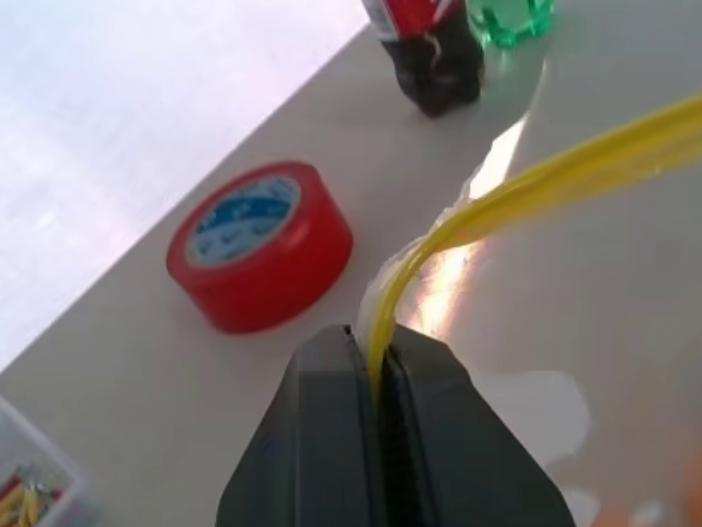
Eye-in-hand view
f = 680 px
How far is the surface at (290, 316) from where the picture was taken, in cm? Digits only.
Answer:
40.0
Find the distance between the surface at (220, 314) and the camera. Measure in cm. Digits only.
Answer:
40.2
distance camera the surface at (43, 72)
Measure in cm. Digits only.
Answer:
68.9
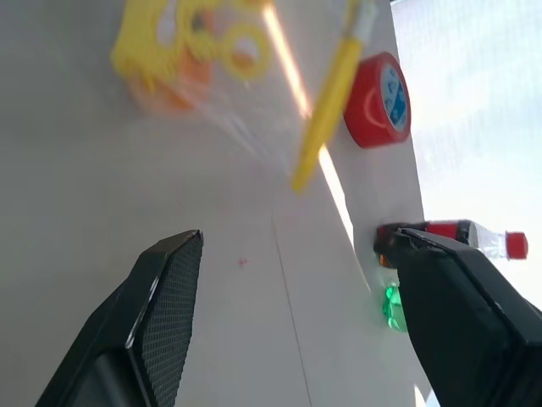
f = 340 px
How far is the surface at (486, 46) from where the picture was taken, in cm? Digits only.
Answer:
66.4
Find the distance between the surface at (492, 94) and the camera. Measure in cm. Digits only.
Answer:
66.8
distance camera the surface at (399, 129)
Measure in cm. Digits only.
Answer:
41.4
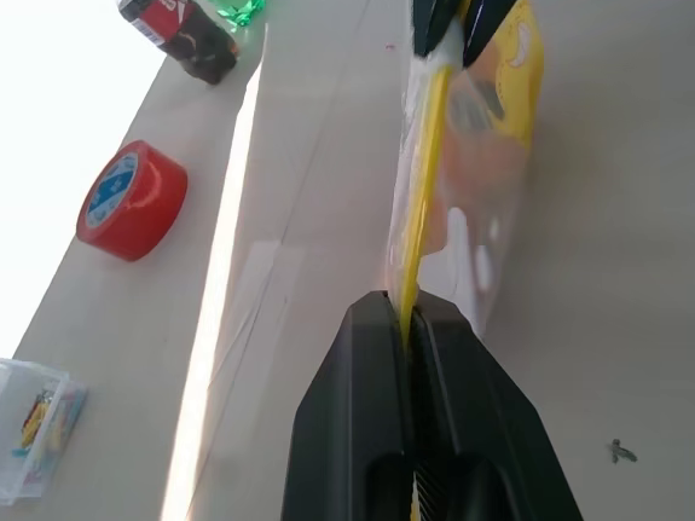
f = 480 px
How far is the surface at (160, 387) from where the picture was taken, in cm? Digits only.
Answer:
33.8
Find the distance between the surface at (151, 186) and the camera. Measure in cm. Digits only.
Answer:
42.6
distance camera the surface at (183, 333)
Measure in cm. Digits only.
Answer:
35.0
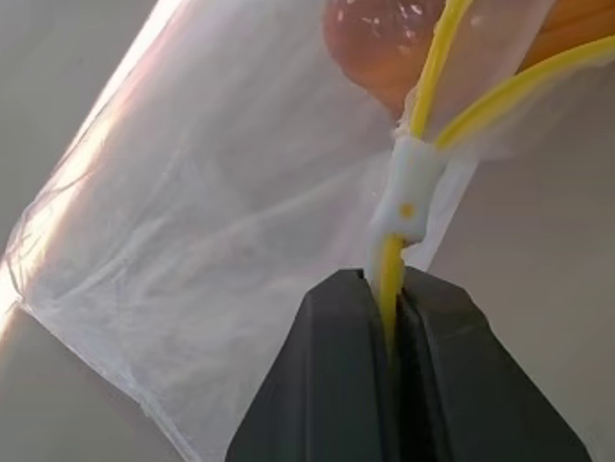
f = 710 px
How far is the surface at (53, 401) from where the picture was taken, in cm? Digits only.
Answer:
19.3
Find the distance between the surface at (398, 72) and the camera. Measure in cm. Digits only.
Answer:
16.6
distance camera the surface at (146, 266)
Measure in cm. Digits only.
Answer:
20.2
